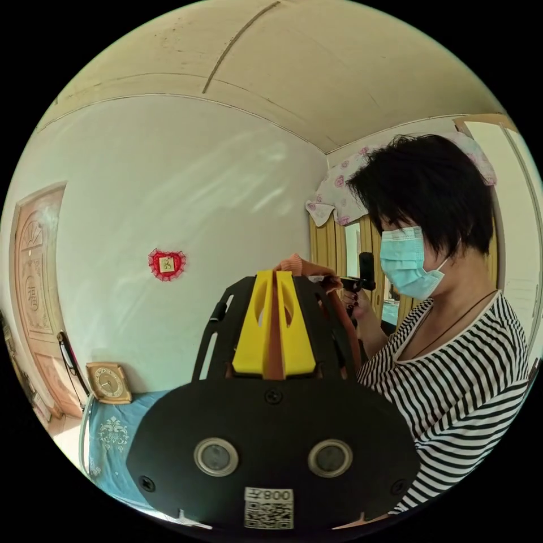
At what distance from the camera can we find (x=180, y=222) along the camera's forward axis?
1189mm

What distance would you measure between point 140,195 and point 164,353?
1.413 metres

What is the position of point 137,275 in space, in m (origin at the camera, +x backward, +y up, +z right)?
(-1.004, 0.008, -1.098)

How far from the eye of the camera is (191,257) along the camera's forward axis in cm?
128.6

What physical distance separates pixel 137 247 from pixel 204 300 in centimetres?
76.2

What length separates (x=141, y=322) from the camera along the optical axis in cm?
103.6

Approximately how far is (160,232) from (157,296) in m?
0.539

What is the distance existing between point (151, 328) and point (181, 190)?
48.60 inches

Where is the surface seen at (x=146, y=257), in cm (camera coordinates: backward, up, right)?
(-103.9, 15.5, -103.3)

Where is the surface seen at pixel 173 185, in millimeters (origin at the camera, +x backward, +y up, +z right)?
(-1091, 789, -875)

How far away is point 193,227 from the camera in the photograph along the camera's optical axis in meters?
1.265

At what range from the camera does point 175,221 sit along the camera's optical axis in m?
1.156

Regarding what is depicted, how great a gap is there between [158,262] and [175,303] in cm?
38.2

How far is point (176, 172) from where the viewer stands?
108.0 cm

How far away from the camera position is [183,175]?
1.126 metres

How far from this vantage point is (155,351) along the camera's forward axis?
3.641ft

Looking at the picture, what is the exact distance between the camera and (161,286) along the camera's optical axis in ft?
3.735
